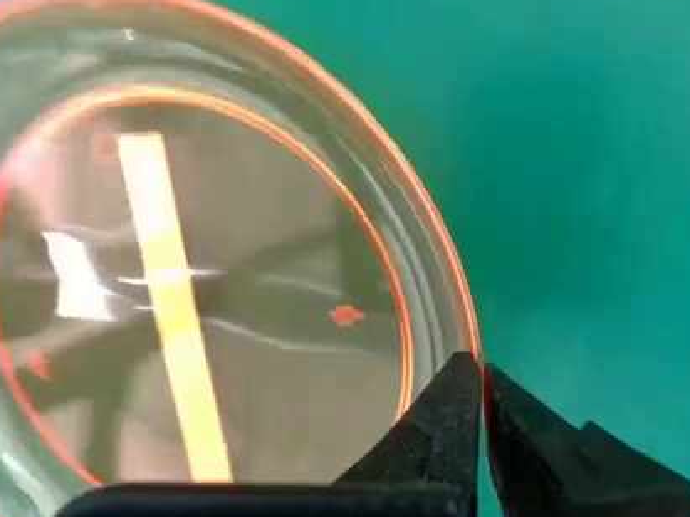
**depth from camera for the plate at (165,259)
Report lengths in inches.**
5.5 inches

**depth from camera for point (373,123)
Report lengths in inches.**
4.8 inches

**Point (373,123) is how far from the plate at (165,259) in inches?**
2.4 inches

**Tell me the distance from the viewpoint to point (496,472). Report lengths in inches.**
3.4 inches

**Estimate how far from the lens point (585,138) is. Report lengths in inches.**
4.4 inches

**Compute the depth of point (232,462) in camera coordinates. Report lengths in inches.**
5.7 inches

